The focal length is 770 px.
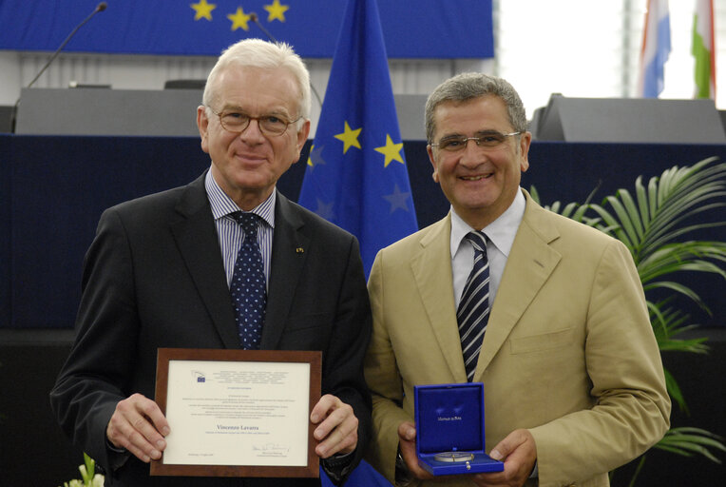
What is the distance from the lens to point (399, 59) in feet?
27.9

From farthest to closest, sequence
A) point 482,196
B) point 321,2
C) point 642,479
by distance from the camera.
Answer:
point 321,2 > point 642,479 > point 482,196

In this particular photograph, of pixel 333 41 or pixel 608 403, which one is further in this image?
pixel 333 41

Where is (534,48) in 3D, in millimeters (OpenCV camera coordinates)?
(2073, -2349, 9312)

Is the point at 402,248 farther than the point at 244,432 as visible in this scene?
Yes

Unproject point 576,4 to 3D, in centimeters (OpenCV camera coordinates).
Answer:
(259, -290, 934)

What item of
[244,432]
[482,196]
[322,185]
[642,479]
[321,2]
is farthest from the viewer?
[321,2]

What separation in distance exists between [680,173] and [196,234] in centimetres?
217

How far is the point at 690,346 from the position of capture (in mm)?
3209

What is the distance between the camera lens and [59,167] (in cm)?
396

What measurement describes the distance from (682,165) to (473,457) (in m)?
3.11

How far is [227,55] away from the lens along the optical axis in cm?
172

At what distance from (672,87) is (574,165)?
550 cm

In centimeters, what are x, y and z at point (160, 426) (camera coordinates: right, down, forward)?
(-38, 35, 146)

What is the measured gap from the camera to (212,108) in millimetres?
1746

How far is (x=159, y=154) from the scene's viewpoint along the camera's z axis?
13.1 feet

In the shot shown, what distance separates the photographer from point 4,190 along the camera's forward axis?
390cm

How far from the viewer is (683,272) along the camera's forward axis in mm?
4035

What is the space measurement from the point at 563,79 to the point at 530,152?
5.72 metres

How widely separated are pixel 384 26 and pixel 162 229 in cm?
681

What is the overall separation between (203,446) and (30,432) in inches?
106

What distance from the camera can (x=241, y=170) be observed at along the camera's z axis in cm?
171

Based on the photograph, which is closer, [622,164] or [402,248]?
[402,248]
